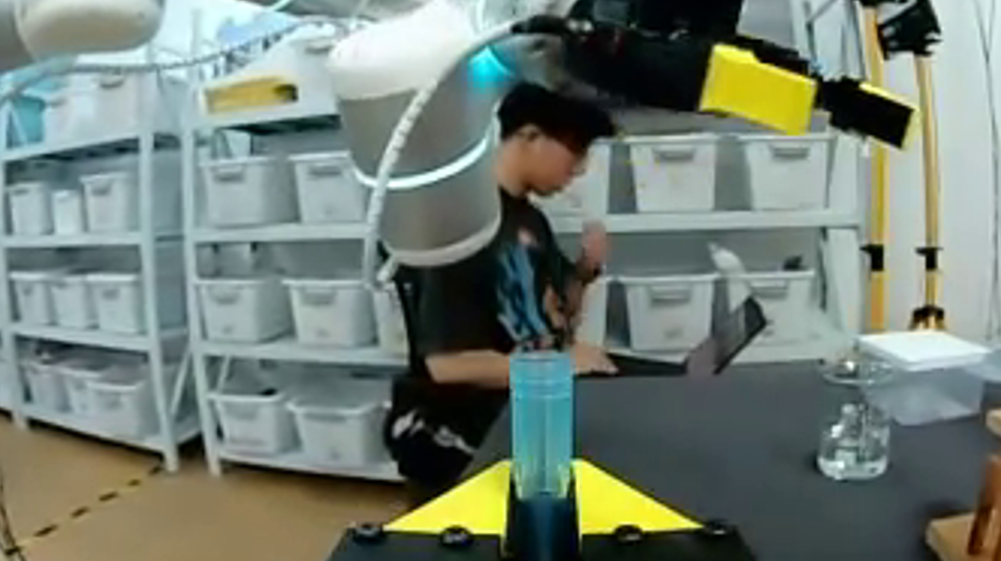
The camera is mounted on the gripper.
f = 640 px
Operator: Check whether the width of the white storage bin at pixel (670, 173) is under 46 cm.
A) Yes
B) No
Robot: A
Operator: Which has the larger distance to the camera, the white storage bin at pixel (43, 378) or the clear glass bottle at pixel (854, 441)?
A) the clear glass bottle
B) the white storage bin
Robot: B
